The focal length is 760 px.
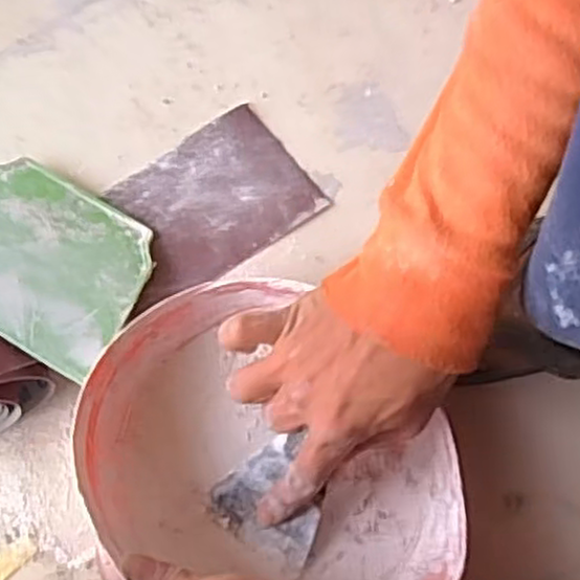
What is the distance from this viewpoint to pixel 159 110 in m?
0.570

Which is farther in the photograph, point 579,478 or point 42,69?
point 42,69

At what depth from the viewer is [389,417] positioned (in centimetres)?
38.6

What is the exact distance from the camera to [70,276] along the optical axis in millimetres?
479

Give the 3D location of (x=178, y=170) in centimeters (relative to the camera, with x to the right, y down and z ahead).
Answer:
(-8.1, -8.6, 54.6)

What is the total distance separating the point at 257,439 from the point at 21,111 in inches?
11.94

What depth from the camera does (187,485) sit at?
0.467 m

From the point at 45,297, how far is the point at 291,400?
171mm

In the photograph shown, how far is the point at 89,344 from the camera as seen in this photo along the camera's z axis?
451mm

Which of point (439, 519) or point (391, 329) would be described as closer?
point (391, 329)

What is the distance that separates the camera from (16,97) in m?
0.565

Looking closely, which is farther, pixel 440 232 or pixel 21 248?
pixel 21 248

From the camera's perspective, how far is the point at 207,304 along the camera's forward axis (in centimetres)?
46.8

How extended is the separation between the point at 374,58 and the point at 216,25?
0.411 feet

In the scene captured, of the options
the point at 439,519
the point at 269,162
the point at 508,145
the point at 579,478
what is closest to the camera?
the point at 508,145

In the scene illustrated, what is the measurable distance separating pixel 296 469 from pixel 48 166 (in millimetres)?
288

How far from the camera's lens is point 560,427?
1.621 ft

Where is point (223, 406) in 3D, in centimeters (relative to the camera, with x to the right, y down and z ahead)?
(-4.3, 7.6, 48.9)

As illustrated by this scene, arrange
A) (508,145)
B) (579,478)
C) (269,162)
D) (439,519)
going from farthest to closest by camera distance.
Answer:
(269,162) → (579,478) → (439,519) → (508,145)

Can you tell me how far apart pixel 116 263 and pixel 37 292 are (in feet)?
0.193

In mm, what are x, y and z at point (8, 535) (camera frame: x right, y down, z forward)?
(-172, 150, 447)

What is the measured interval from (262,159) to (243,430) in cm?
19.4

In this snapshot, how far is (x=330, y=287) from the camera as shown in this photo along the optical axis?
1.322ft
